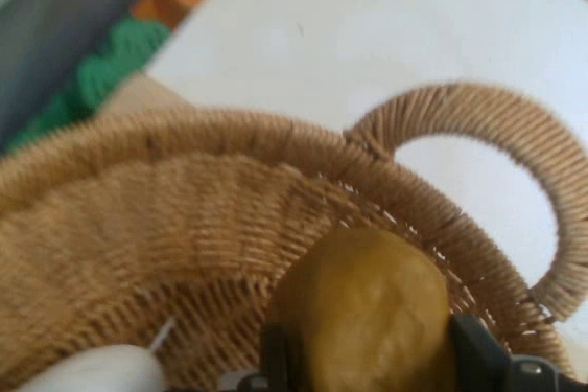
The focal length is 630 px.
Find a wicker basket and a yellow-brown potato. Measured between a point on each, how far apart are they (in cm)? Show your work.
Wicker basket: pixel (118, 226), depth ≈ 27.4 cm
Yellow-brown potato: pixel (361, 304), depth ≈ 16.5 cm
Offset in the image plane ≈ 9.0 cm
Depth offset = 27.4 − 16.5 = 10.9 cm
Straight-line distance = √(offset in the image plane² + depth offset²) = √(9.0² + 10.9²) = 14.1 cm
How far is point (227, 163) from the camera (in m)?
0.266
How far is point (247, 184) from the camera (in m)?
0.277
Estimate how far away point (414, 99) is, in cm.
23.7
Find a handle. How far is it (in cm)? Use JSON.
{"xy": [491, 115], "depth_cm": 22.4}
